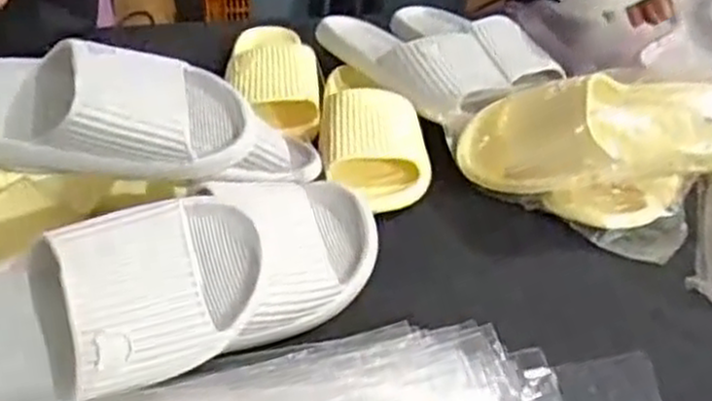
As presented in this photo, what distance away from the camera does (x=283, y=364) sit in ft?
1.653

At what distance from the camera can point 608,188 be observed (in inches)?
26.52

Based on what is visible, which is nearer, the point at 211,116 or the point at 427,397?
the point at 427,397

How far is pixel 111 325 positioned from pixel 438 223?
13.14 inches

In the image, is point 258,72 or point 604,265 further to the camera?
point 258,72

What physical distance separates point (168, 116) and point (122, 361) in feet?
0.585

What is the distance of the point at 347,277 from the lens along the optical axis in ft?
1.923

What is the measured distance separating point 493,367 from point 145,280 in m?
0.225

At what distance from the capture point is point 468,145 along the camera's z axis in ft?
2.353

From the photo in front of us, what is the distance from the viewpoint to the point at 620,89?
70.5 centimetres

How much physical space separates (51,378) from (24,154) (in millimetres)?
162

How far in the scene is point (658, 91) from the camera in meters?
0.691

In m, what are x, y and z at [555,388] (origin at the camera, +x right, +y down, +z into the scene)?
(0.117, 0.110, 0.461)

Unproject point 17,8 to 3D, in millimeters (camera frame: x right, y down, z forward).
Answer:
(-397, -225, 894)

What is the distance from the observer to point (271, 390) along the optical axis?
46.9cm

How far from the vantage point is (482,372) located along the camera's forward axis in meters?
0.496

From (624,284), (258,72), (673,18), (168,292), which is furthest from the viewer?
(673,18)

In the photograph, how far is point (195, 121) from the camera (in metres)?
0.561

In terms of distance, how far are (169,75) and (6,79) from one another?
12.3 cm

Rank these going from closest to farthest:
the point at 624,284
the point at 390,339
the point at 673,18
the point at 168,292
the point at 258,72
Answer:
1. the point at 168,292
2. the point at 390,339
3. the point at 624,284
4. the point at 258,72
5. the point at 673,18

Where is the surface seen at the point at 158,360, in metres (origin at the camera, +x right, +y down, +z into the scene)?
(-0.119, 0.096, 0.463)

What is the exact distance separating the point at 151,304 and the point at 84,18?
612 millimetres

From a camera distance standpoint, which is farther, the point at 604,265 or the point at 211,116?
the point at 604,265
